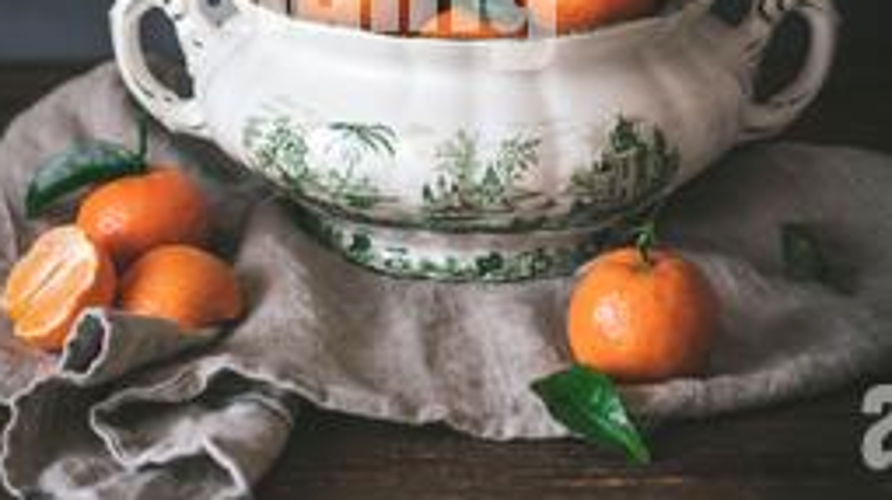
Camera-to-spot at (862, 484) range? Answer in a sentence.
The depth is 1.18 metres.

Find the distance between the ripe orange mandarin located at (641, 316) and the camera. Tell me briefly.
Roughly 1.21 metres.

Between the tureen handle located at (760, 36) and the white ceramic tureen located at (470, 120), what's the distance? Tell me briefly.
~0.17 metres

Tell me the distance from the viewpoint to the tureen handle located at (760, 36). Tell me briefly.
1.36 metres.

Camera distance of the white ceramic tureen located at (470, 120)? Tell me briefly.
Somewhere near 1.26 metres.

I'd like to know the distance between the spot at (152, 211) and the ripe orange mandarin located at (641, 316). Answer in a sentence.
I get 0.22 metres.

